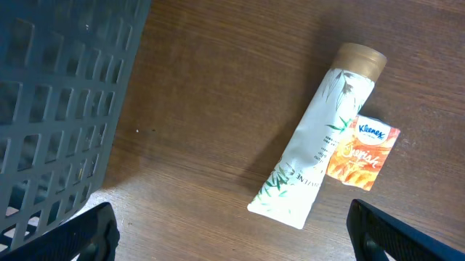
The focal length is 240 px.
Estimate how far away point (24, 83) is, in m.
0.147
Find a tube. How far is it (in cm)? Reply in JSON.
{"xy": [283, 200], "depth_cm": 26.4}
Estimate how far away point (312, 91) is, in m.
0.282
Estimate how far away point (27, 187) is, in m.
0.178
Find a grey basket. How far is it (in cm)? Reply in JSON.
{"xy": [70, 39], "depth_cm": 17.3}
